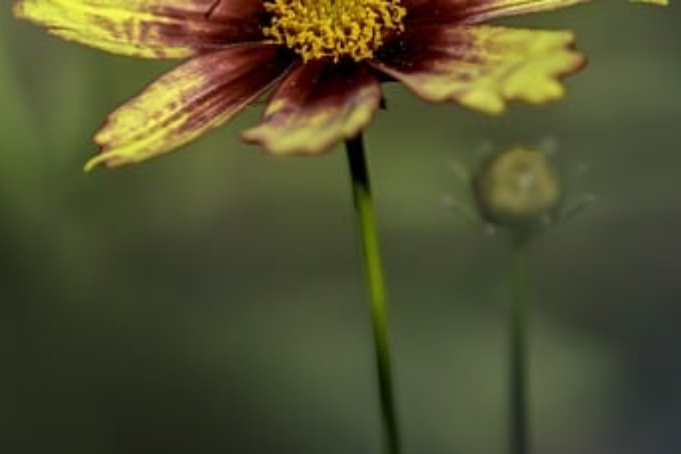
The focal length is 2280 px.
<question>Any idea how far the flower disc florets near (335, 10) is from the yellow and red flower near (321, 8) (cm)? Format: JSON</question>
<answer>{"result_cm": 0.1}</answer>
